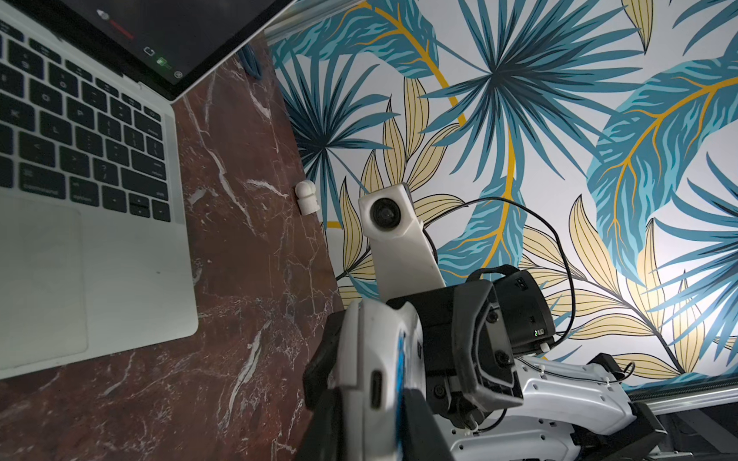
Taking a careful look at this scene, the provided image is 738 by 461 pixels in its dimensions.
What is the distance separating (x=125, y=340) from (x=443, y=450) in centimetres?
22.6

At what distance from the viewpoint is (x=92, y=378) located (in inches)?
7.21

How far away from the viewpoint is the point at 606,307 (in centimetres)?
67.0

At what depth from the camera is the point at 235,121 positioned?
432 mm

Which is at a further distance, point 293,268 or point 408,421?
point 293,268

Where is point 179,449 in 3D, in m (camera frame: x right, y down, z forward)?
(-0.146, 0.158, 0.224)

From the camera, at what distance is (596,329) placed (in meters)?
0.680

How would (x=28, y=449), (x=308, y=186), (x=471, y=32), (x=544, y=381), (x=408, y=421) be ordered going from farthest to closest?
(x=471, y=32) → (x=308, y=186) → (x=544, y=381) → (x=28, y=449) → (x=408, y=421)

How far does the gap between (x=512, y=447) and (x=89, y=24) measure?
0.594 m

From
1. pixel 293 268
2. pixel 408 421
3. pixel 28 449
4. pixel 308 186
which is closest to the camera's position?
pixel 408 421

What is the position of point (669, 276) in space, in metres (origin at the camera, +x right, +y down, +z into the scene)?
(0.668, 0.097, 0.643)

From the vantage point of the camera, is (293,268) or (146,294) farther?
(293,268)

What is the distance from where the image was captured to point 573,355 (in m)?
0.695

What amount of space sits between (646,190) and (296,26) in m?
0.849

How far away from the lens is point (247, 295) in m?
0.353

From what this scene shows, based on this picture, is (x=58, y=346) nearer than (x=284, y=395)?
Yes

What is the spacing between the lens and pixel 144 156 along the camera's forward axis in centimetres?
25.2

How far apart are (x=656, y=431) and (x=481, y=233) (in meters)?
0.421

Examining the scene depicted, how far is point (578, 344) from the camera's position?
691 millimetres

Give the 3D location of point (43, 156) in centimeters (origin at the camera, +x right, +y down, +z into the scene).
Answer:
(-20.1, -4.3, 18.2)

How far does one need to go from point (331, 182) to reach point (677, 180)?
75.3 cm

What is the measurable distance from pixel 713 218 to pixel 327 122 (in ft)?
2.832

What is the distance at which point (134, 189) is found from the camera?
0.769 ft
